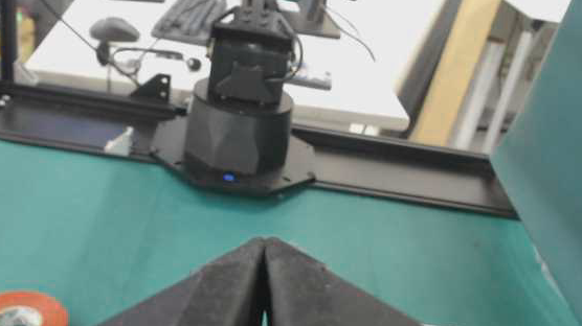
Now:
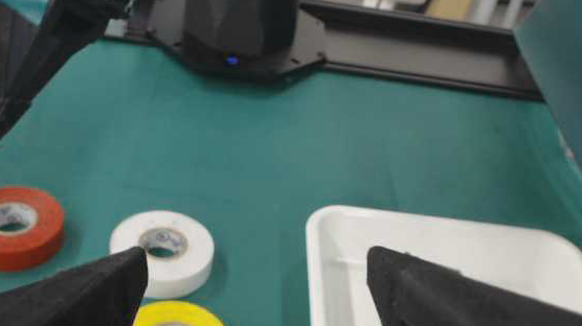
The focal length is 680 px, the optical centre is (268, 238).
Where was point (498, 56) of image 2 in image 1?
[476, 179]
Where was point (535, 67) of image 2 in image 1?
[510, 188]
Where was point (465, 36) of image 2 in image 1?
[444, 159]
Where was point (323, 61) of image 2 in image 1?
[313, 180]
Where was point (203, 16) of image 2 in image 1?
[202, 138]
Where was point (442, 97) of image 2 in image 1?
[424, 214]
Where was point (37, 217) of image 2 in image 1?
[41, 320]
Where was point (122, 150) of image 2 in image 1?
[124, 259]
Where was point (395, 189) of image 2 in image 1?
[381, 298]
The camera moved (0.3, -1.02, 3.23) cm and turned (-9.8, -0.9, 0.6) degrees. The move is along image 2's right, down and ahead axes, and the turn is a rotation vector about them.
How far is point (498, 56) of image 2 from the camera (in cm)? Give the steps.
In image 1: (476, 179)
Lens distortion: small
With the camera's turn undone = (476, 179) rotated by (9.8, 0.9, -0.6) degrees = (493, 56)
Shift in x = 493 − 498 = -5 px, too small to triangulate
Estimated depth ≈ 86.0 cm
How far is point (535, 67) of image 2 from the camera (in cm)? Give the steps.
In image 1: (510, 188)
Lens distortion: small
With the camera's turn undone = (510, 188) rotated by (9.8, 0.9, -0.6) degrees = (528, 65)
Shift in x = 528 − 535 = -7 px, too small to triangulate
Estimated depth ≈ 80.1 cm
